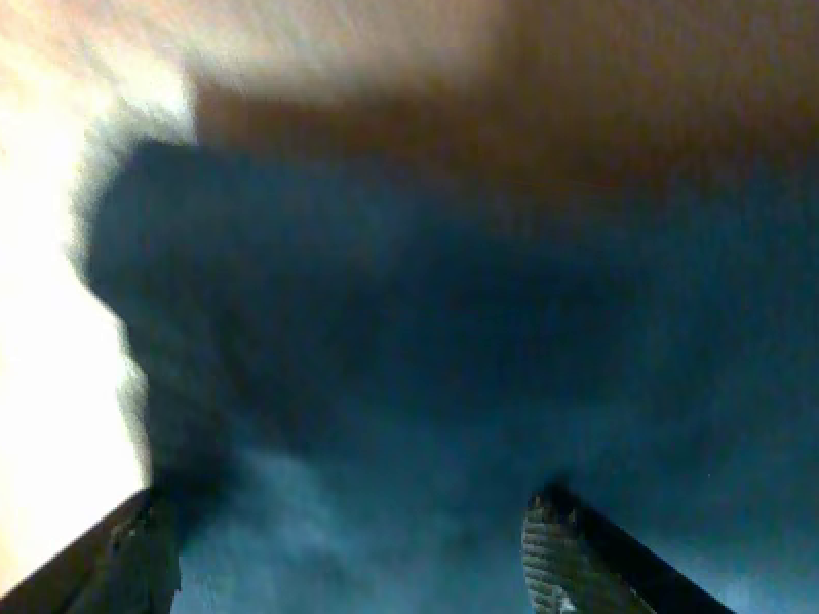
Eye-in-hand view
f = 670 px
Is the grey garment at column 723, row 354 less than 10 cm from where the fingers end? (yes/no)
Yes
